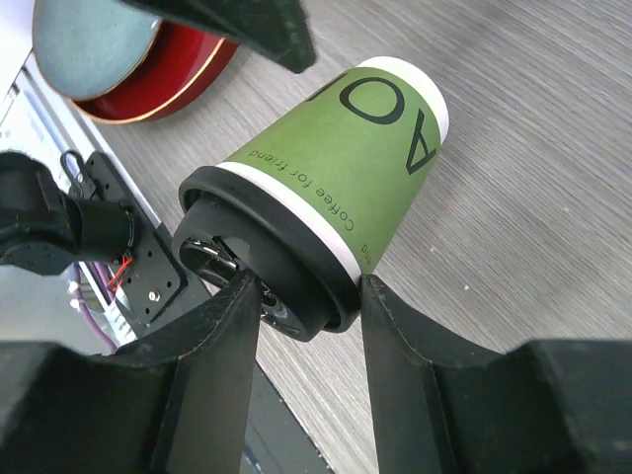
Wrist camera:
Of the spot at (280, 267) and the spot at (177, 93), the one farther from the camera is the spot at (177, 93).
Between the spot at (179, 414) and the spot at (190, 237), the object deeper in the scene is the spot at (190, 237).
From where the picture was taken, the spot at (441, 350) is about 75 mm away.
The camera's distance to the spot at (464, 458) comes out to 56 mm.
The spot at (186, 218) has a depth from the camera of 137 mm.
